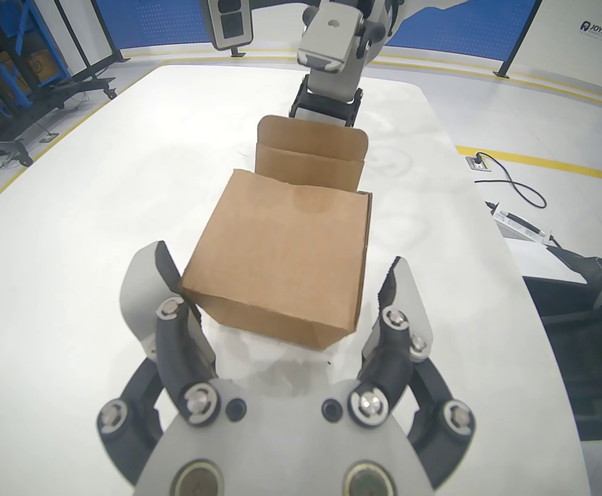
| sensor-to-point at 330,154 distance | 134 millimetres |
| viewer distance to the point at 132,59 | 2599 millimetres |
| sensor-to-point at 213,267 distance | 108 millimetres |
